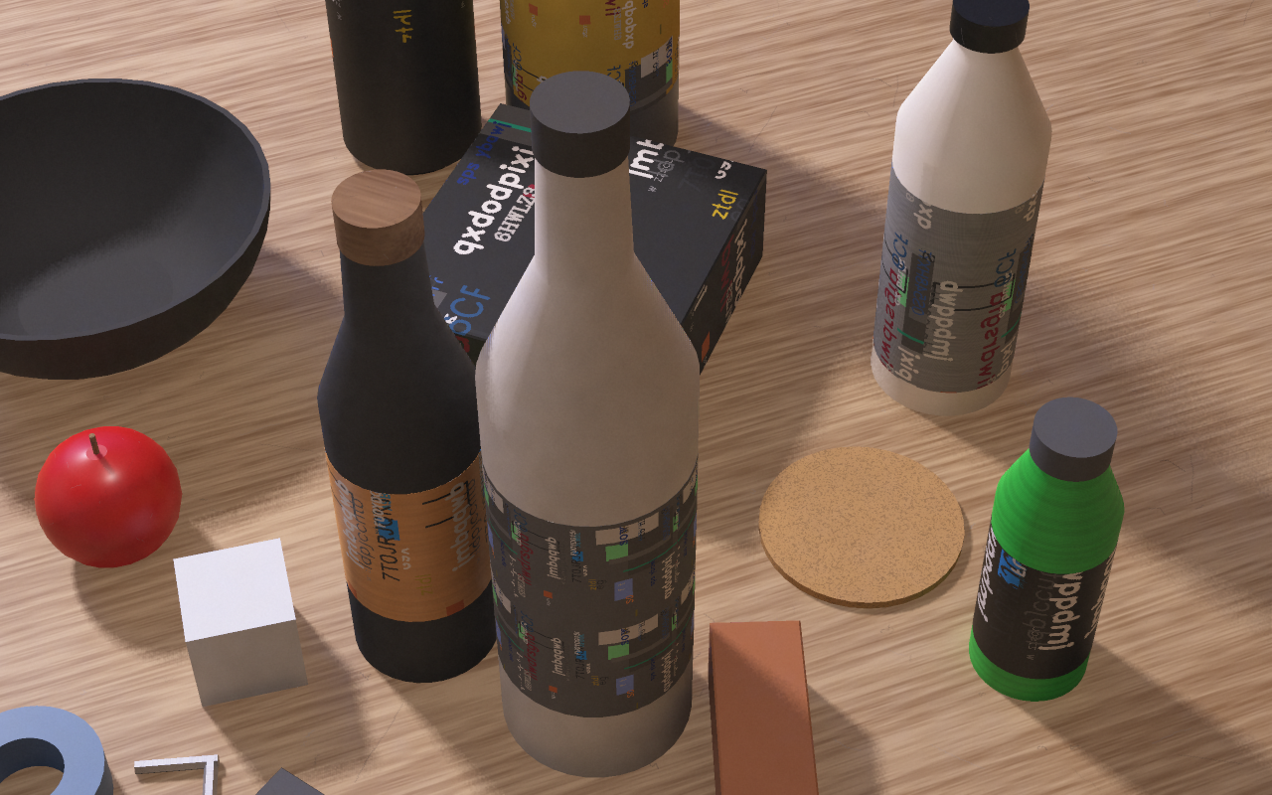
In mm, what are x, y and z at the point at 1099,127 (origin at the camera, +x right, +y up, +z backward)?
(239, 139, -1105)

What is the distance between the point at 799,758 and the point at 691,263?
0.253 m

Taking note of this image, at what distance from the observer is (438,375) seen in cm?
75.8

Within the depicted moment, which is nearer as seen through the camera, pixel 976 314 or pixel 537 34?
pixel 976 314

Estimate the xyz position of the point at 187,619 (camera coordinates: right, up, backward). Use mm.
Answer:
(-174, -86, -832)

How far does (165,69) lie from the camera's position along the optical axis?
3.748 ft

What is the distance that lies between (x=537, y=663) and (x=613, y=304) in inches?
6.69

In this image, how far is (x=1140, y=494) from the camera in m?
0.931

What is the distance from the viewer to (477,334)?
0.921m

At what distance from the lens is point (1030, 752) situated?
83.8 centimetres

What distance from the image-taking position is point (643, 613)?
76.5 centimetres

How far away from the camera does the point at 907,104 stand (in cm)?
88.1

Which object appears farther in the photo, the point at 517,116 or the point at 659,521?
the point at 517,116

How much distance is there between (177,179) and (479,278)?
189 mm

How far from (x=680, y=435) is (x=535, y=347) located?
61 millimetres

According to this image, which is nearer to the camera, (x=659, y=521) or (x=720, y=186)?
(x=659, y=521)

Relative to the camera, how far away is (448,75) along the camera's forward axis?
3.411 ft

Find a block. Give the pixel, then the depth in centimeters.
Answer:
(239, 622), 83.0 centimeters
